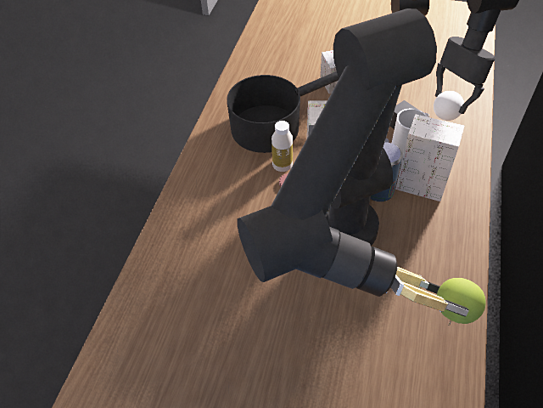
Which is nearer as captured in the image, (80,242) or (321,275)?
(321,275)

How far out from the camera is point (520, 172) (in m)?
1.839

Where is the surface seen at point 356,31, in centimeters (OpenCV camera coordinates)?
(11.3, -22.8, 73.6)

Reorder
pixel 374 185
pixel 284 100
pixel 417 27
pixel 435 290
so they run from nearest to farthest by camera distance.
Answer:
pixel 417 27 → pixel 435 290 → pixel 374 185 → pixel 284 100

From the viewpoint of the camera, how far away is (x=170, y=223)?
1.179 meters

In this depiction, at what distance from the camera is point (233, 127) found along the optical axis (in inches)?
50.81

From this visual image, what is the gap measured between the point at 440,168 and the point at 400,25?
1.489ft

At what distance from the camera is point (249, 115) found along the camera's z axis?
1380mm

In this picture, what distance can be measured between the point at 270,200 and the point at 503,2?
23.98 inches

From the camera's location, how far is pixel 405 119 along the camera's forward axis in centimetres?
123.8

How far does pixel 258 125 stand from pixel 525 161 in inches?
40.39

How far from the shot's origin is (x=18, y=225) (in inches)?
79.80

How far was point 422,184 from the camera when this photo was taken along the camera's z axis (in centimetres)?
118.0

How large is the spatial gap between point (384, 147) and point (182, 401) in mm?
620

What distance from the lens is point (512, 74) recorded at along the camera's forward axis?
249.6 centimetres

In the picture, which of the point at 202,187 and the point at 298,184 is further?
the point at 202,187

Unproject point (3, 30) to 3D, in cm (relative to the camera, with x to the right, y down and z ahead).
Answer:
(-135.4, -87.8, 281.4)
